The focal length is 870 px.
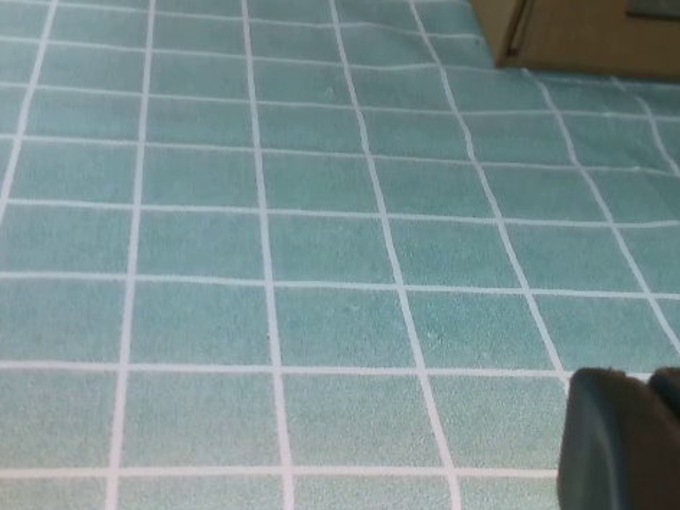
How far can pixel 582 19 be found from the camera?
0.43 meters

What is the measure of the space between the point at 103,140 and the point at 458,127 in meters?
0.16

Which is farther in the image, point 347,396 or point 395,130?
point 395,130

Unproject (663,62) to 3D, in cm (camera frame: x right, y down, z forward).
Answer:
(16.1, -9.6, 44.6)

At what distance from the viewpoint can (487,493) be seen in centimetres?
25.7

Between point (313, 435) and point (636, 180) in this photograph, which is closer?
point (313, 435)

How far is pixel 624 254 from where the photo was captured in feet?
1.15

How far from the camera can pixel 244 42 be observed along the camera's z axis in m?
0.43

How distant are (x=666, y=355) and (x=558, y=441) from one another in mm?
64

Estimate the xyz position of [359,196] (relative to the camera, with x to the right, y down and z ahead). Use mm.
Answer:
(8, -24, 353)

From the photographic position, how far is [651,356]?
30.9 centimetres

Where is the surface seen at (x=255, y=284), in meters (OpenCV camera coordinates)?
(-0.030, 0.010, 0.306)

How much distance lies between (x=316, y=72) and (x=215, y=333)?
0.18m

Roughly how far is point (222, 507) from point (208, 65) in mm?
235

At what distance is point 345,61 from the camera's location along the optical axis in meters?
0.43

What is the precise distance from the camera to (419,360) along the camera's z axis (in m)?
0.29

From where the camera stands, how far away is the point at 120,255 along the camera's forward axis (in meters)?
0.31

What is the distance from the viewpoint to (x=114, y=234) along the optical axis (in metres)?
0.32

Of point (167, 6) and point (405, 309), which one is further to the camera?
point (167, 6)

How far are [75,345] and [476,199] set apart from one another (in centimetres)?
17.2

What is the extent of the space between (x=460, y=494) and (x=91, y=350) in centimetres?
12.0
